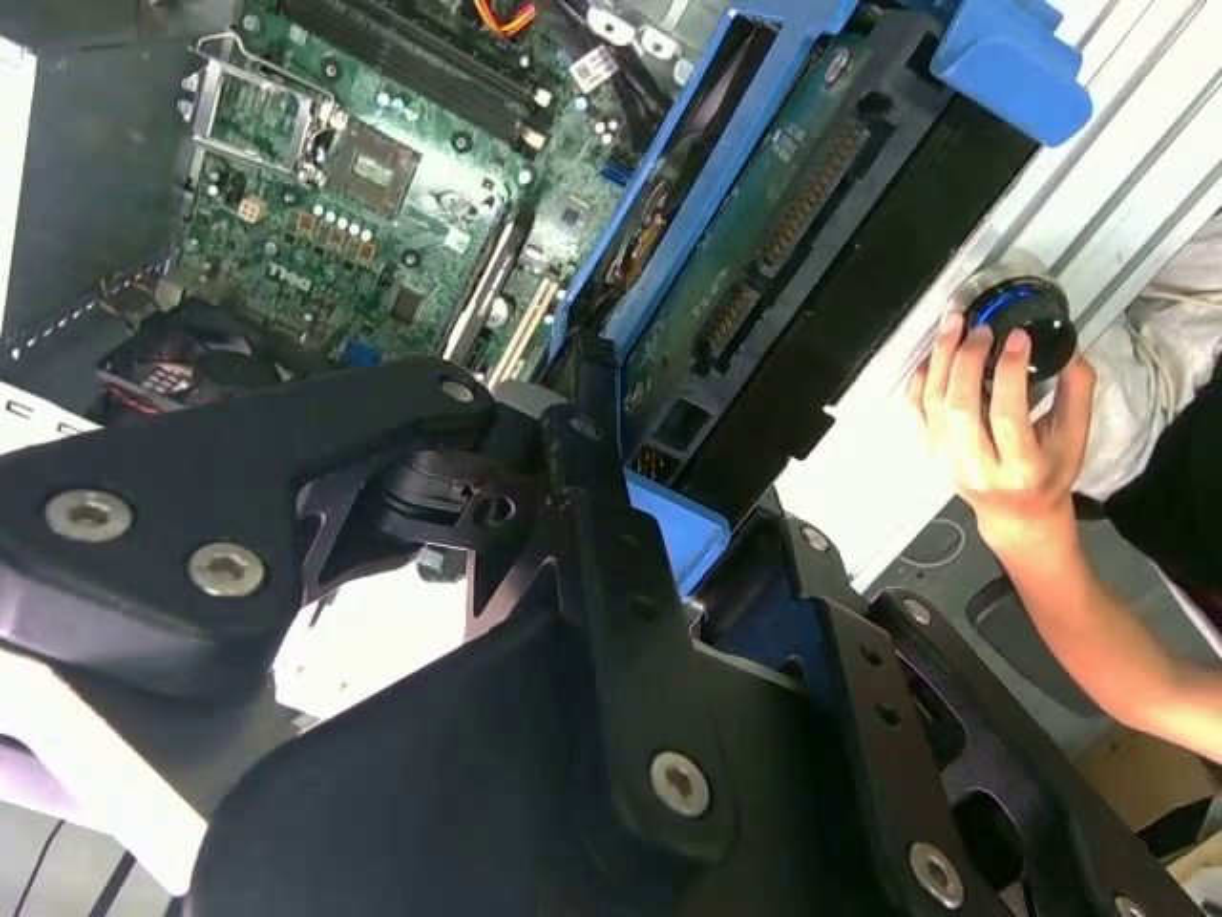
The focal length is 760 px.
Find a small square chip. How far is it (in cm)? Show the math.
Location: (371, 170)
Endpoints: (339, 153), (407, 187)
Size in pixels = √((407 - 339)² + (187 - 153)²) = 76 px
Physical size ≈ 4.0 cm
Distance = focal length × physical size / size in pixels = 760 × 4.0 / 76 = 40.0 cm
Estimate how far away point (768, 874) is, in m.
0.066
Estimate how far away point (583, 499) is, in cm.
9.5
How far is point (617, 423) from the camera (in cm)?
12.1
